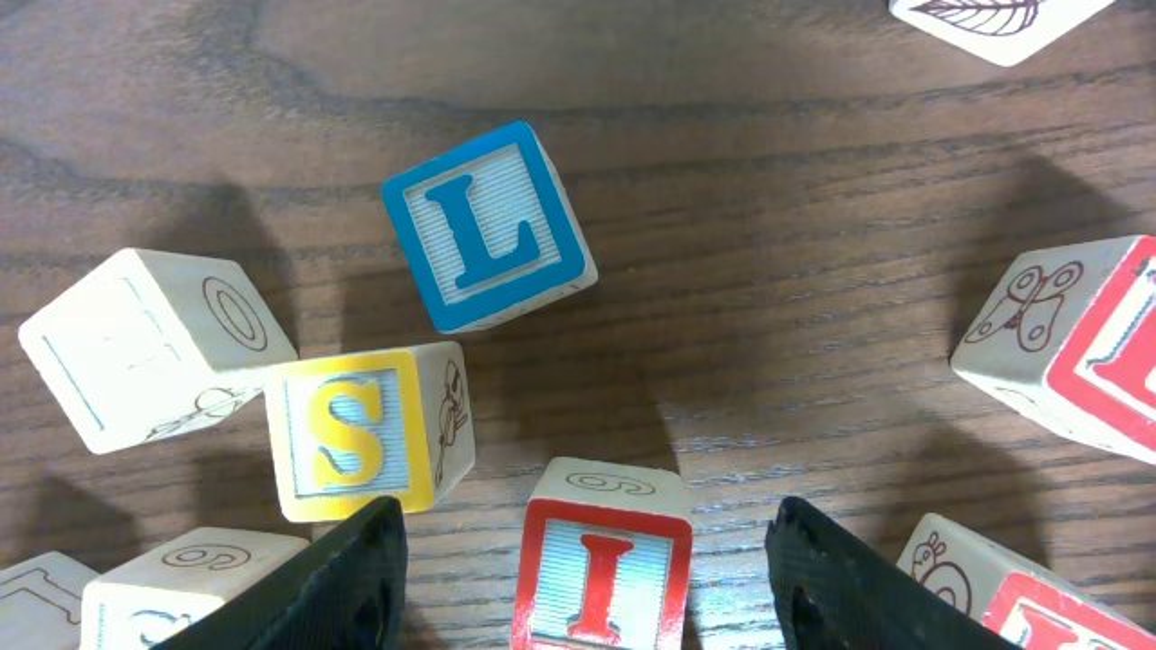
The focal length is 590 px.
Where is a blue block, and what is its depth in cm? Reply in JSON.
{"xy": [492, 241], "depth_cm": 10.5}
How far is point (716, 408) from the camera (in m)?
0.131
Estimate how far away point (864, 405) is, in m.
0.128
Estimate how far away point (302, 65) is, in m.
0.138
